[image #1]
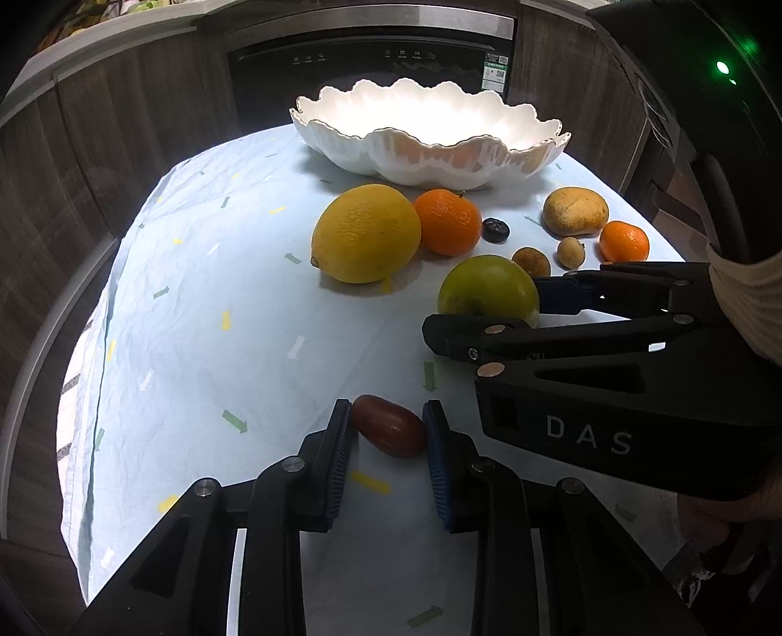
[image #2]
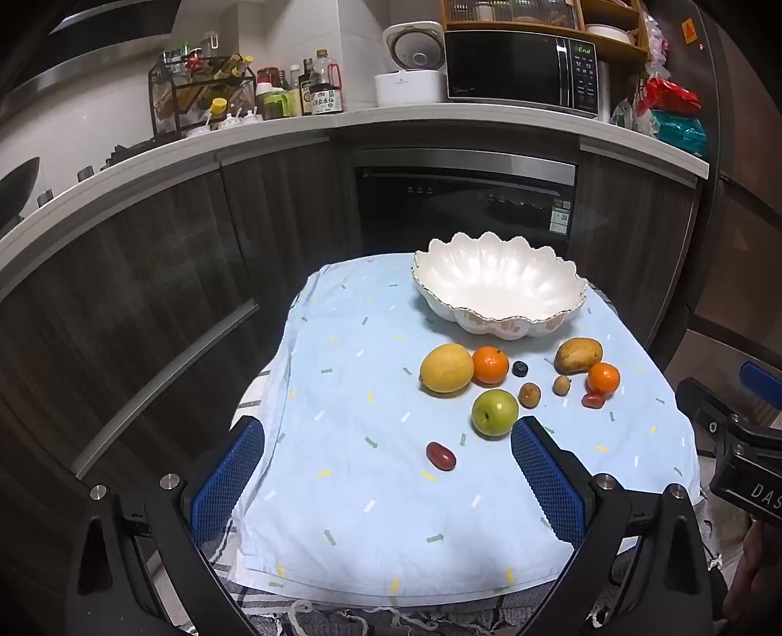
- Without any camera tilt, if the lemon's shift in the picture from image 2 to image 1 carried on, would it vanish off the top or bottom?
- Top
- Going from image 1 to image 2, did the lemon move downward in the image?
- Yes
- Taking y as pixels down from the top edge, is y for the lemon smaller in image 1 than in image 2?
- Yes
